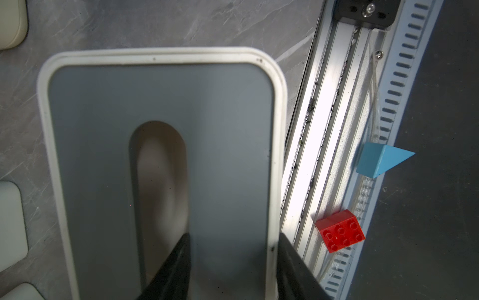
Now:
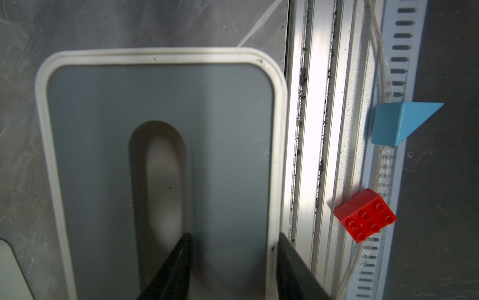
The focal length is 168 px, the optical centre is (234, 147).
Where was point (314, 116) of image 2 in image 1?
[314, 140]
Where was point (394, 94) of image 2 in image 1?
[380, 137]
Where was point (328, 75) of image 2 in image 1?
[332, 109]
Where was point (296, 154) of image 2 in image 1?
[293, 168]
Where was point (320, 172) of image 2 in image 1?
[310, 188]
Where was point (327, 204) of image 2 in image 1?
[311, 216]
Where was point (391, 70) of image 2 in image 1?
[381, 118]
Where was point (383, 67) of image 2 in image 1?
[375, 113]
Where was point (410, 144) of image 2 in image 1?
[386, 181]
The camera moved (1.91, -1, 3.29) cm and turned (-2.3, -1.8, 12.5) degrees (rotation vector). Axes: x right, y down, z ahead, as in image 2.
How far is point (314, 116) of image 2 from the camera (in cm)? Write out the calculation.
In image 1: (314, 140)
Lens distortion: small
Corrected for the turn = (314, 140) rotated by (2.3, 1.8, -12.5) degrees = (317, 115)
Disparity in x = 317 − 314 = 3 px, too small to triangulate
Depth by eye ≈ 19.1 cm
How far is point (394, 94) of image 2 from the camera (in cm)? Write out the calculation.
In image 1: (380, 137)
Lens distortion: small
Corrected for the turn = (380, 137) rotated by (2.3, 1.8, -12.5) degrees = (384, 97)
Disparity in x = 384 − 394 = -10 px
Pixels from centre = 384 − 234 = 150 px
Depth = (focal length × move right − pixels from centre × move ahead) / disparity = (168 × 1.91 − 150 × 3.29) / (-10) = (320.88 − 493.5) / (-10) = -172.62 / (-10) = 17.3 cm
